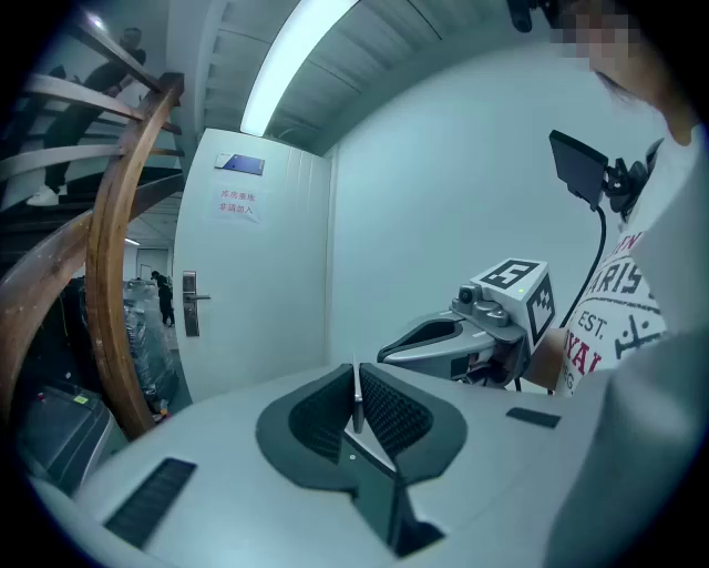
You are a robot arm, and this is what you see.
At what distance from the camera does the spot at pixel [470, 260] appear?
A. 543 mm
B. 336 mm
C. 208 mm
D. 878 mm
A.
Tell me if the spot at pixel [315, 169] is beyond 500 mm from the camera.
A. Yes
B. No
A.
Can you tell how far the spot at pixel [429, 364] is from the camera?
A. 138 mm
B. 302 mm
A.
